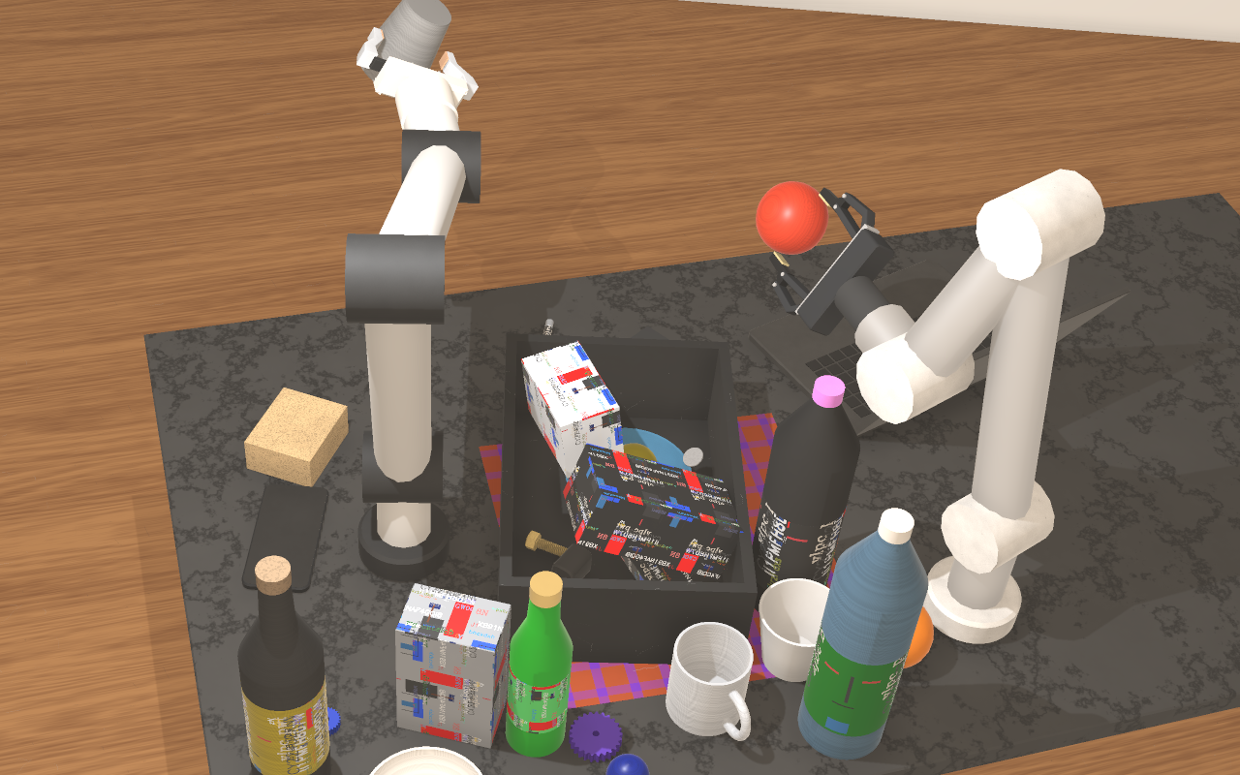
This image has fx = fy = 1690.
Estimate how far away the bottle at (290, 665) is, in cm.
148.9
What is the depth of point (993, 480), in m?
1.705
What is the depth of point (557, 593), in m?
1.538
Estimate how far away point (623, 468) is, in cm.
177.0
